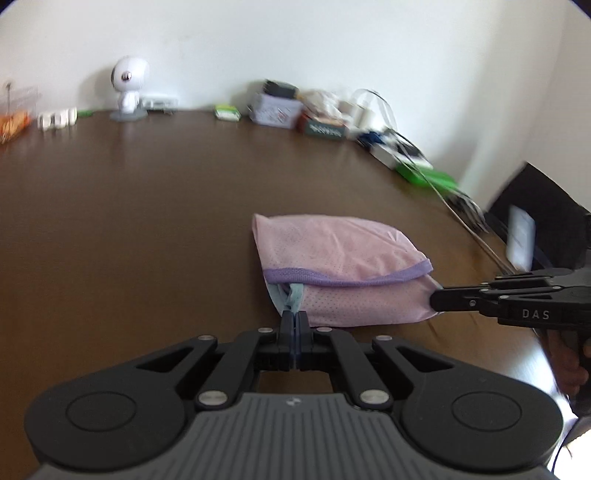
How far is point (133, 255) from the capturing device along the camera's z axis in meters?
0.203

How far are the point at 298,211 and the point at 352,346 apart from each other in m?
0.243

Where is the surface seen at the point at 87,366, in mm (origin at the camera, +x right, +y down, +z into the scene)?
(-130, 73, 125)

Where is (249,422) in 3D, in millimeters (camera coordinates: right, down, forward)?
(-10, 37, 51)

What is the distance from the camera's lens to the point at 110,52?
389 millimetres

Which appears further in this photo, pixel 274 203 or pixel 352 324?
pixel 274 203

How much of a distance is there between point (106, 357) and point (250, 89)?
2.026 ft

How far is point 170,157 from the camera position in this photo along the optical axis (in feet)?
1.133

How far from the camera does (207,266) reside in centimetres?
21.9

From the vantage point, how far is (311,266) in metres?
0.215

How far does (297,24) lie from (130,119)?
418 millimetres

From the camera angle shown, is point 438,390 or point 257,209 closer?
point 438,390

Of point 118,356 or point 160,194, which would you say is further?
point 160,194

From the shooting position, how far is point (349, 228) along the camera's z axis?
26.5cm

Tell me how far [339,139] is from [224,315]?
0.528m

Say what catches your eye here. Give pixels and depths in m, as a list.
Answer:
- dark brown wooden table (129,220): 0.231 m

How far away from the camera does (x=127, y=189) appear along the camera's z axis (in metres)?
0.266

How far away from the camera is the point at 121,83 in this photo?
37.6 centimetres
